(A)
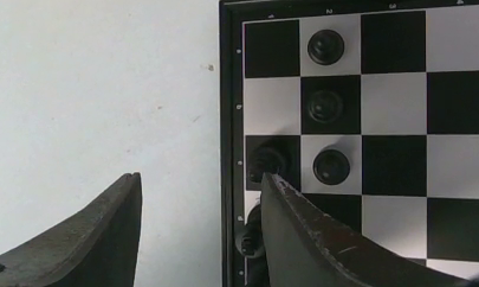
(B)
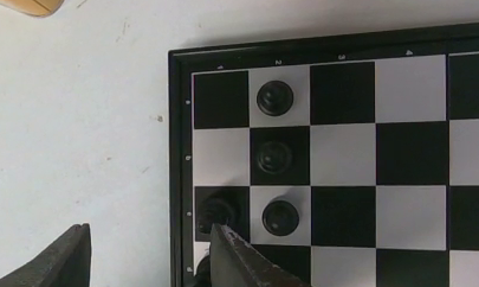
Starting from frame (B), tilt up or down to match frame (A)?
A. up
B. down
B
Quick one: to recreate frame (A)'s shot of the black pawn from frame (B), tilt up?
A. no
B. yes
A
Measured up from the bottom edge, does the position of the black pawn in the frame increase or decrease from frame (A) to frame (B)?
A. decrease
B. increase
A
